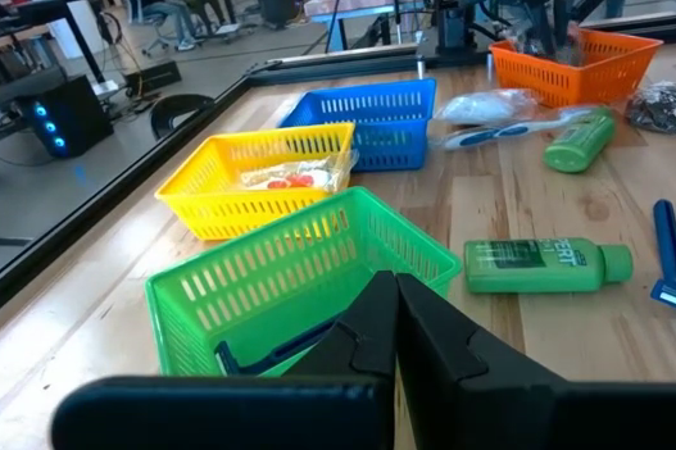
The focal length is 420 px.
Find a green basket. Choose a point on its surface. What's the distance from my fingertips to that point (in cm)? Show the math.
Where the fingertips would meet: at (394, 300), depth ≈ 11.0 cm
Green basket: at (289, 281), depth ≈ 29.4 cm
Forward = object depth - fingertip depth = 29.4 - 11.0 = 18.4 cm
Right of the fingertips ≈ -5.7 cm
Down from the fingertips ≈ 1.9 cm
Distance = sqrt(forward^2 + right^2 + down^2) = sqrt(18.4^2 + (-5.7)^2 + 1.9^2) = 19.4 cm
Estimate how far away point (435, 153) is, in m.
0.447
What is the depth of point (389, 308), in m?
0.082
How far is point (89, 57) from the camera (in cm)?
362.0
